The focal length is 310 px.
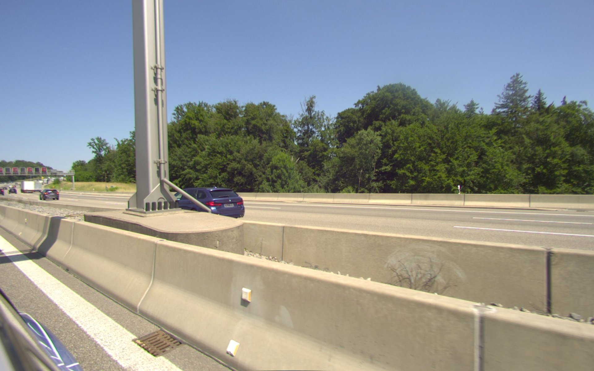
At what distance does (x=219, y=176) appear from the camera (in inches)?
2562

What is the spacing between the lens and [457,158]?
50344 millimetres

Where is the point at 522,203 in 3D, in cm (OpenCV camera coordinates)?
(1388, 110, 1867)

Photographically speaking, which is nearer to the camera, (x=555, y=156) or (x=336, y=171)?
(x=555, y=156)

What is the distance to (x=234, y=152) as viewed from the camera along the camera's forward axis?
6656 cm

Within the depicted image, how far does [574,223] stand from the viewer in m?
11.1

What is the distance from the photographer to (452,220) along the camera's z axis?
42.1 ft

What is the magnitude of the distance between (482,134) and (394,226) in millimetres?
46249

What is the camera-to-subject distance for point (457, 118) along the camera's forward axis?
2046 inches

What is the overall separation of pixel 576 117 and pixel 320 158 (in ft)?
158

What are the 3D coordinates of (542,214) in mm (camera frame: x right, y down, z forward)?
(11829, 1374, 14599)

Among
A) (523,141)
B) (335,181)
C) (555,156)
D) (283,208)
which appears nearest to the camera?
(283,208)

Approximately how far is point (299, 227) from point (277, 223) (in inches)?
74.4

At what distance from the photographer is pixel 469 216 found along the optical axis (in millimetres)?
14161

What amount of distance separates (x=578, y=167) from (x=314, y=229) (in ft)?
157

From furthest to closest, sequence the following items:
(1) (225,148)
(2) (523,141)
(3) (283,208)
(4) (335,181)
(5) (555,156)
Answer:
(1) (225,148) → (4) (335,181) → (2) (523,141) → (5) (555,156) → (3) (283,208)

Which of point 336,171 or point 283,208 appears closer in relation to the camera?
point 283,208

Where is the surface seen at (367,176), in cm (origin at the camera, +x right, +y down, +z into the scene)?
(1460, -157, 6023)

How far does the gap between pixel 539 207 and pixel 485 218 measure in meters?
7.51

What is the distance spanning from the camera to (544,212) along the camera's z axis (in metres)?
15.8

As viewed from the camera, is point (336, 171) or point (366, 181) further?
point (336, 171)

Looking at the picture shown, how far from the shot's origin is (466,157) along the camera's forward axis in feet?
163

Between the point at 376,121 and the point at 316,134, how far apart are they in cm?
1649
